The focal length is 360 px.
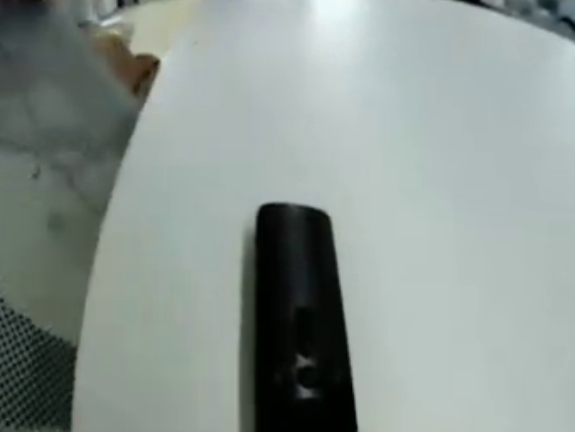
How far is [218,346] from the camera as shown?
0.137 metres

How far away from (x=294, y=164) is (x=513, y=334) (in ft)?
0.498

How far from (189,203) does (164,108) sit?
0.357 feet

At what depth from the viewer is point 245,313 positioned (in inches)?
5.81

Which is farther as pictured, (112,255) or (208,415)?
(112,255)

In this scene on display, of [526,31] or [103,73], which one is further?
[526,31]

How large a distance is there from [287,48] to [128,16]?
342.9 centimetres

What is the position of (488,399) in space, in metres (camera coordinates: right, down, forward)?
(0.085, 0.075, 0.118)

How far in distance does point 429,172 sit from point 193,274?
15.1 centimetres

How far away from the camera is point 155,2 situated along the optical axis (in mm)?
3076

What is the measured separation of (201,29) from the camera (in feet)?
1.261

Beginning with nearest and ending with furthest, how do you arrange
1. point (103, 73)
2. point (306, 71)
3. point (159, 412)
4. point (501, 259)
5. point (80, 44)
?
point (159, 412), point (501, 259), point (80, 44), point (103, 73), point (306, 71)

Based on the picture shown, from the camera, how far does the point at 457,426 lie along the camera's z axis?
0.368 ft

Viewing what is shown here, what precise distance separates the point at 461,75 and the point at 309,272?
1.005 ft

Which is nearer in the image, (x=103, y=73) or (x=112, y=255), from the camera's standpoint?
(x=112, y=255)

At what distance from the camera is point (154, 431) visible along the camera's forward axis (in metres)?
0.113

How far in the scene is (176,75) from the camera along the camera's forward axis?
0.296 meters

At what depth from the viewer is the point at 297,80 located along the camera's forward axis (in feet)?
0.931

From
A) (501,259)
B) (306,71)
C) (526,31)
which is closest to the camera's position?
(501,259)

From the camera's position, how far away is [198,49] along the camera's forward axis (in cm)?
33.7

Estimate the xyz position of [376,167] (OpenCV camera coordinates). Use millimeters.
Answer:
(53, -30, 210)

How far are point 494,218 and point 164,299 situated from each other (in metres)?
0.185

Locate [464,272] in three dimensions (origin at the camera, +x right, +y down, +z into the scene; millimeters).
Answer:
(88, 26, 161)
